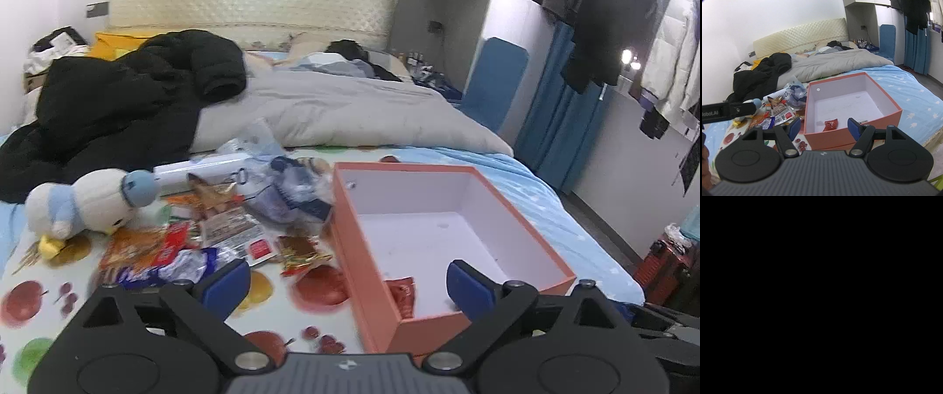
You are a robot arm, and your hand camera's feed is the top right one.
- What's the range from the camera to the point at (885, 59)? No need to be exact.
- 86 cm
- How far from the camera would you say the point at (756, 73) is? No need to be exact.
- 77 cm
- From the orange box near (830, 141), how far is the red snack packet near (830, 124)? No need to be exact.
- 13 cm
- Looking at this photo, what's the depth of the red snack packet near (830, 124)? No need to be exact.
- 43 cm
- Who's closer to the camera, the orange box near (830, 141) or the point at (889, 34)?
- The orange box near (830, 141)
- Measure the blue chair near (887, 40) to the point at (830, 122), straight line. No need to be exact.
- 166 cm
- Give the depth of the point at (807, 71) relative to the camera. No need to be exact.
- 85 cm
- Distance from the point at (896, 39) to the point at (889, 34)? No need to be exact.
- 53 cm
